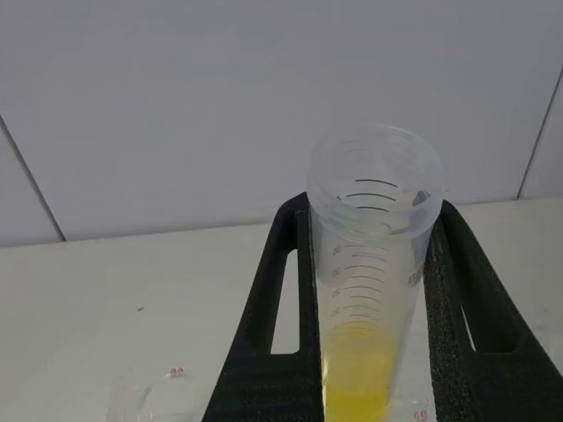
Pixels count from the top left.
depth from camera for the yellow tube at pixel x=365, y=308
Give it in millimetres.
about 121 mm

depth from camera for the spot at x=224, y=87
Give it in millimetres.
about 330 mm

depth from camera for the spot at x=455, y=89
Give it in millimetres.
about 338 mm

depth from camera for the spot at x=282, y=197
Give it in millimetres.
about 395 mm

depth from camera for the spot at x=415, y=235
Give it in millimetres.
about 106 mm

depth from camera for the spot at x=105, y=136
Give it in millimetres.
about 351 mm

